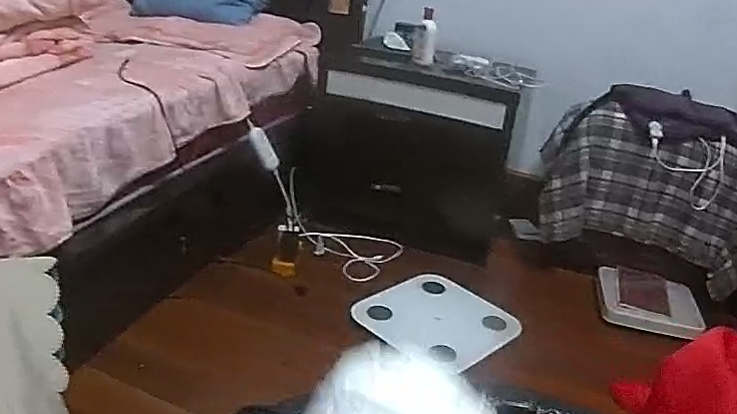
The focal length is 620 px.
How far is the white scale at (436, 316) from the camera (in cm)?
137.5
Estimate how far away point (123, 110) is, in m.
1.032
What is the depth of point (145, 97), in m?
1.093
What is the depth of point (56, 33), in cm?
118.0
